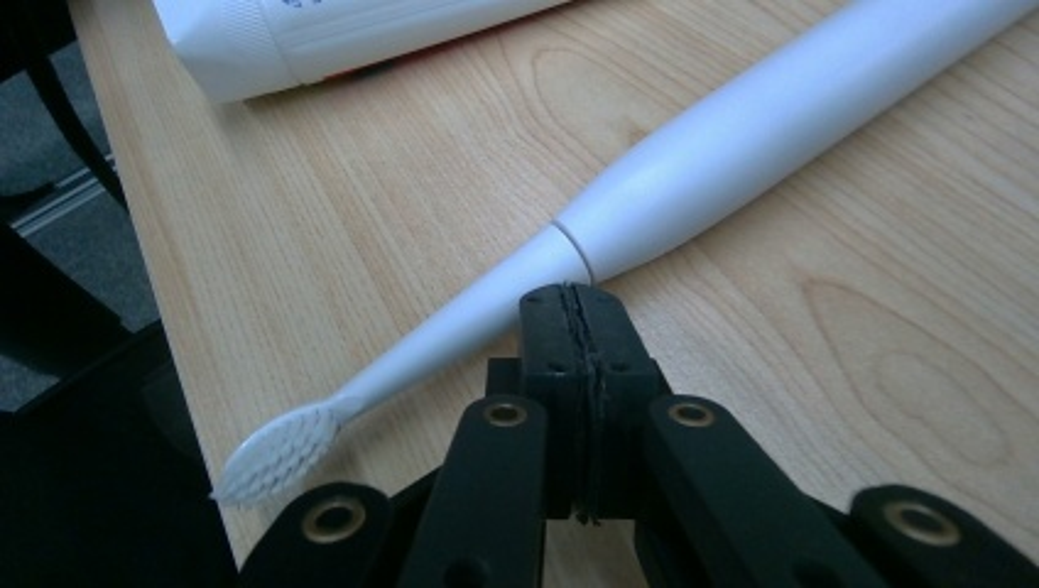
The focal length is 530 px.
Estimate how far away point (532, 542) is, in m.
0.050
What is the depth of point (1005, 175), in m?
0.116
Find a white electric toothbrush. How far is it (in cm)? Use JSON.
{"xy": [819, 86], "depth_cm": 11.2}
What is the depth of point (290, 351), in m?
0.127
